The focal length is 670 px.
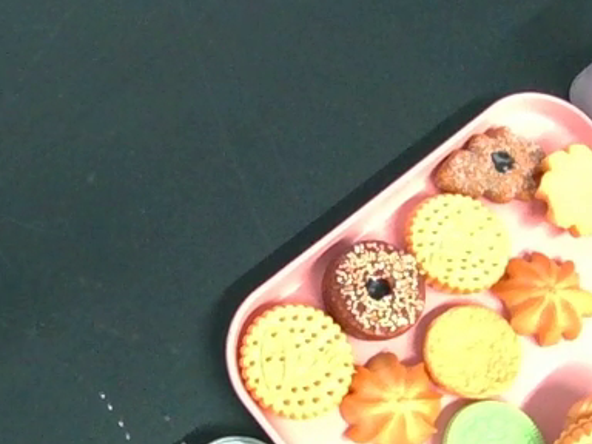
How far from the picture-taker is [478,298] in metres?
0.32

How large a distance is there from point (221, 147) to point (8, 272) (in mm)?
114

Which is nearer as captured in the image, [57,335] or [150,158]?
[57,335]

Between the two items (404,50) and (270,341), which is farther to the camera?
(404,50)

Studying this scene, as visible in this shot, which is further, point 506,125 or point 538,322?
point 506,125

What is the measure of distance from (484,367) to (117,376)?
0.16 m

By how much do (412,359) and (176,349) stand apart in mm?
104

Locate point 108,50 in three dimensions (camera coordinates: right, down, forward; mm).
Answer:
(-95, -87, 333)

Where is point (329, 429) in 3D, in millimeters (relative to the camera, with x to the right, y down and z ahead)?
(13, 87, 285)

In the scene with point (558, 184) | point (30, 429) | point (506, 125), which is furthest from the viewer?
point (506, 125)

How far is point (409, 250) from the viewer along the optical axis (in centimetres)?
31.1

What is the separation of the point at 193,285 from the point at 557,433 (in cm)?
17.1

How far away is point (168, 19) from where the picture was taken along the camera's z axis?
13.54 inches

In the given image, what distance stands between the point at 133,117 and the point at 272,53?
0.08 metres

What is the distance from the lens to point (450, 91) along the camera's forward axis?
0.35 m

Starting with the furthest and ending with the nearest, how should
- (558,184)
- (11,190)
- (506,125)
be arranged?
(506,125) → (558,184) → (11,190)

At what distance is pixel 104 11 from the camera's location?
34.0 cm

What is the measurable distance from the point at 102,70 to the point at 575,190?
9.22 inches

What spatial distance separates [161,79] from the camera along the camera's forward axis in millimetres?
331

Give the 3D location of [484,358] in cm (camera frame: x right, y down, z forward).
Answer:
(8.1, 5.9, 29.9)

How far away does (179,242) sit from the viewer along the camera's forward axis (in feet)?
1.00

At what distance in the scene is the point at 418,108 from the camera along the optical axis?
1.139 ft

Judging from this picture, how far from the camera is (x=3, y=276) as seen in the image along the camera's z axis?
287 mm
